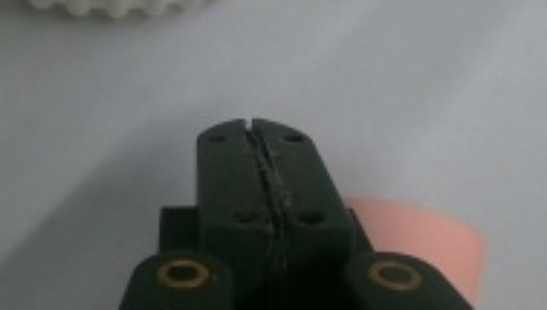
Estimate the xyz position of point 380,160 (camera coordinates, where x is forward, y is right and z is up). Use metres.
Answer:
(0.136, 0.022, -0.001)

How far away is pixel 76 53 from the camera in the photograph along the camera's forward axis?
127 mm

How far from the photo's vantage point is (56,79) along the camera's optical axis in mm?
124

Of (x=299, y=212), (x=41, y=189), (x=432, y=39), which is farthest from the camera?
(x=432, y=39)

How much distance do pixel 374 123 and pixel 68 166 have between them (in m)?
0.07

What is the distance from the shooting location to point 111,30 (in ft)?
0.42

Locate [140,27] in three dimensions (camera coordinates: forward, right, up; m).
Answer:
(0.131, -0.029, 0.027)

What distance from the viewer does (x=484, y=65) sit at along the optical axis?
148 mm

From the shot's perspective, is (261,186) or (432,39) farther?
(432,39)

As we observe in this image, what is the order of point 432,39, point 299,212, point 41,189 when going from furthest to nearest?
point 432,39, point 41,189, point 299,212

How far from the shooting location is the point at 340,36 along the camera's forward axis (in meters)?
0.14

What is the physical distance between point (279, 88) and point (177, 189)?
0.101ft

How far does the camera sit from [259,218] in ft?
0.26

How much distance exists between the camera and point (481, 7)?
0.15 m

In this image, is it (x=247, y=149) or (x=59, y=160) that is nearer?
(x=247, y=149)

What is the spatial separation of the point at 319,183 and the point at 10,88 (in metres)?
0.07

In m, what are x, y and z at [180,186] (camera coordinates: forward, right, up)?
(0.125, -0.019, -0.006)

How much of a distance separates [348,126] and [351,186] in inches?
0.51

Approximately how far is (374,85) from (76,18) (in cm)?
6.6

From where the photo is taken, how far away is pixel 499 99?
14.6 cm

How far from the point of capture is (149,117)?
0.13 metres

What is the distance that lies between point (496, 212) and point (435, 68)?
1.33 inches

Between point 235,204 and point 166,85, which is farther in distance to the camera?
point 166,85
